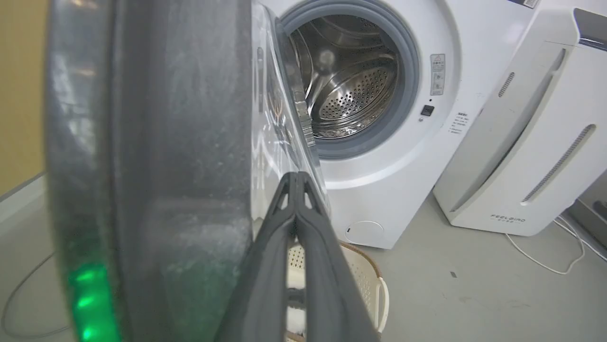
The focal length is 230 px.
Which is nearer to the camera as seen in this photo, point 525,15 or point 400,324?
point 525,15

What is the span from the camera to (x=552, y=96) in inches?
22.47

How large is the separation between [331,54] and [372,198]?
1.668 ft

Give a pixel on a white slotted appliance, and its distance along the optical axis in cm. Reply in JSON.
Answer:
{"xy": [522, 142], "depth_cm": 65.8}

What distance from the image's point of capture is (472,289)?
69.6 cm

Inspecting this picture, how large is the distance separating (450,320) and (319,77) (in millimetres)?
849

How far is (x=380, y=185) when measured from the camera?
593mm

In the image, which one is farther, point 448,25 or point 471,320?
point 471,320

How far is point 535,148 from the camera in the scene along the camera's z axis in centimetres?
65.8

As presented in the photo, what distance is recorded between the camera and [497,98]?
0.741 meters

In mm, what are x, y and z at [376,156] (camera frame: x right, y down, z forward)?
(188, -23, 565)

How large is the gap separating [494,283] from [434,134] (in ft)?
1.993

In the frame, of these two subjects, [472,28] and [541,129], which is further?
[541,129]

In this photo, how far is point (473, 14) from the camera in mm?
374

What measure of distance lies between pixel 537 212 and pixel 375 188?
0.732 m

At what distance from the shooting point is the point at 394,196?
2.000ft

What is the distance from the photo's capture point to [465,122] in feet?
1.571

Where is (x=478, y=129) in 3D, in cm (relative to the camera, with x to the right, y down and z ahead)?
(64.9, -13.1, 81.7)
